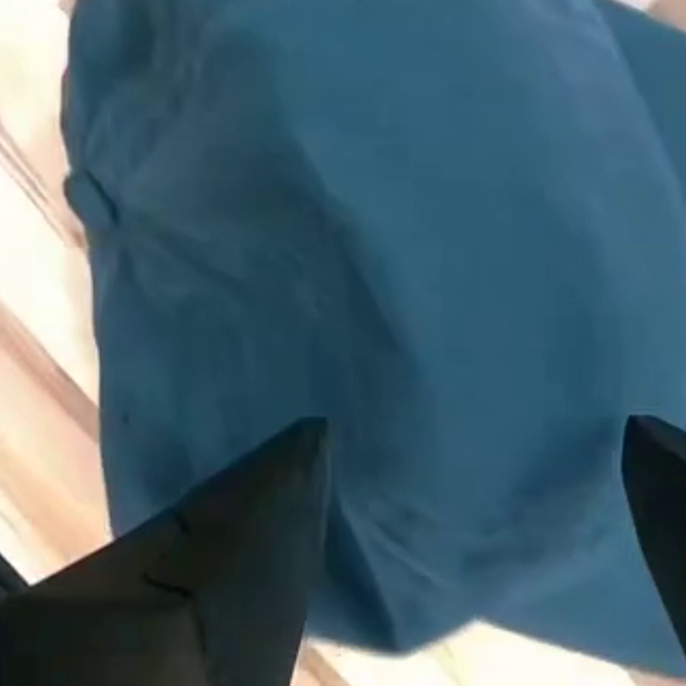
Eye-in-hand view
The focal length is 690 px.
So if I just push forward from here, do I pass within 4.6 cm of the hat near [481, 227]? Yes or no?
yes
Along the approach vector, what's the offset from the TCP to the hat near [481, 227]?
Close to 1.4 cm.
